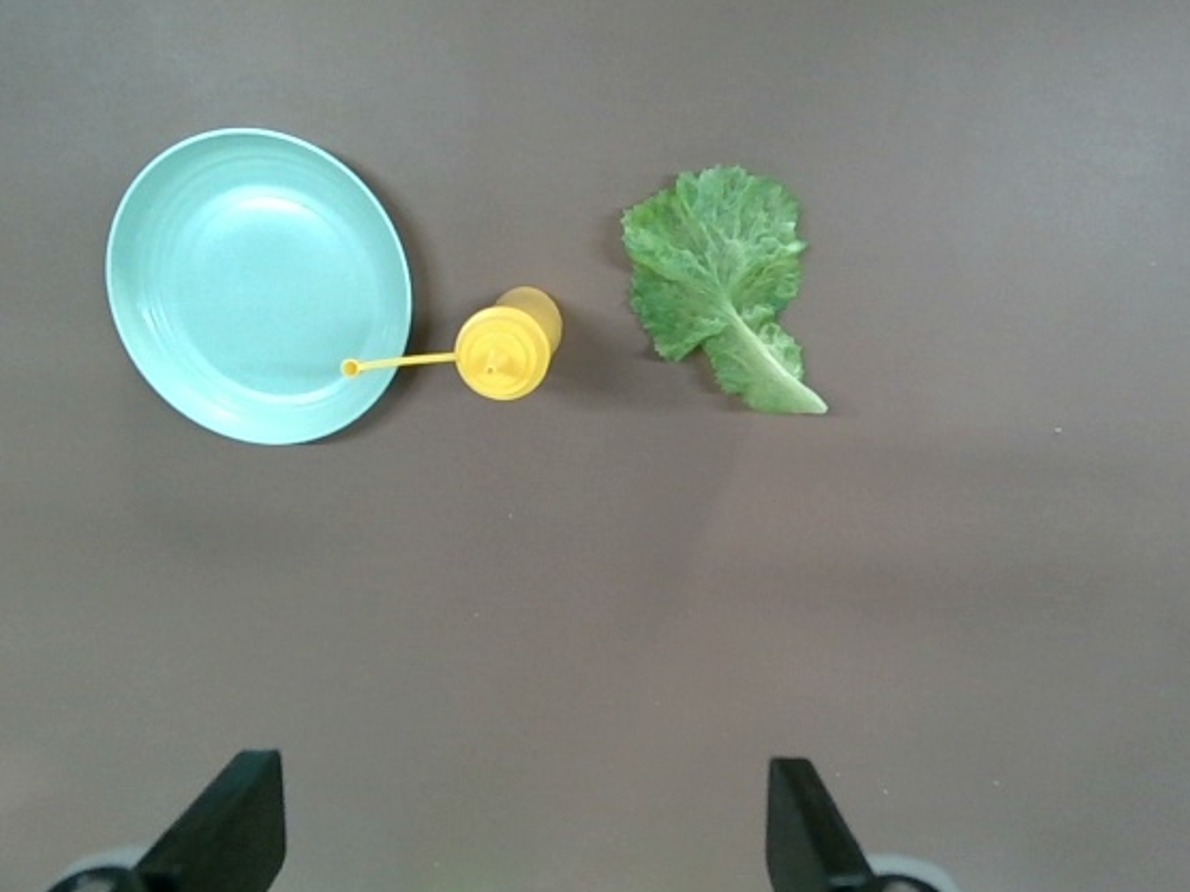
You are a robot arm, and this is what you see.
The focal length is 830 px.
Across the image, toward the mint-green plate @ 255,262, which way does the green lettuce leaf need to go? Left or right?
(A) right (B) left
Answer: B
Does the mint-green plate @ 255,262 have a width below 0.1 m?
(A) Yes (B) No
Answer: B
